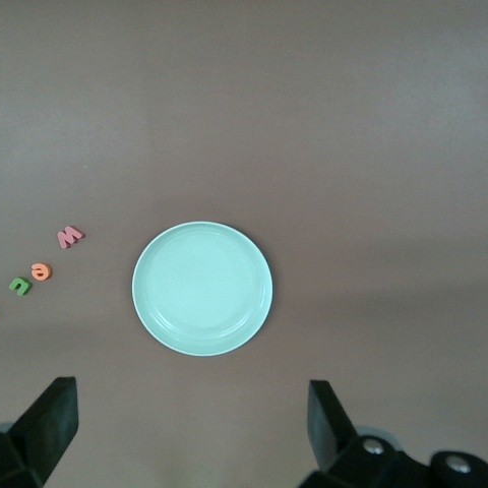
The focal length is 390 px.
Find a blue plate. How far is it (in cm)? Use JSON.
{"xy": [202, 287], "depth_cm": 57.6}
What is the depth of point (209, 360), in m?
0.600
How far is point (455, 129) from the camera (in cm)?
52.5
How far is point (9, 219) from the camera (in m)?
0.569
